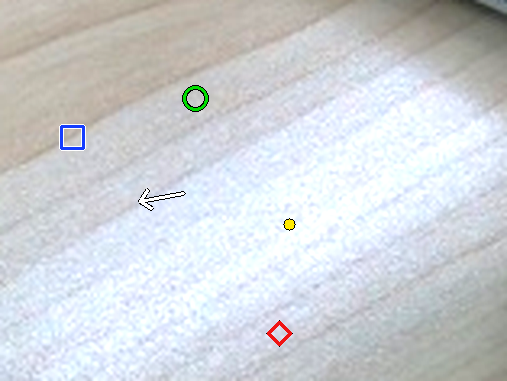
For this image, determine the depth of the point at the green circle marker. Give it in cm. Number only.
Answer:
11.2
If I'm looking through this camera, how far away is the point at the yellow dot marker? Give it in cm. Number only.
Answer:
10.5
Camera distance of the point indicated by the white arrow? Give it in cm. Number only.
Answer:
10.4
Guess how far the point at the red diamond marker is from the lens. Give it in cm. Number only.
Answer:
9.8
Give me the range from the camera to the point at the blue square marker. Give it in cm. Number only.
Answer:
10.7
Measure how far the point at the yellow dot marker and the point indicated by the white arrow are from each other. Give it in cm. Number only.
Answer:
2.2
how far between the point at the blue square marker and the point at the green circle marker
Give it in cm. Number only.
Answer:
2.0
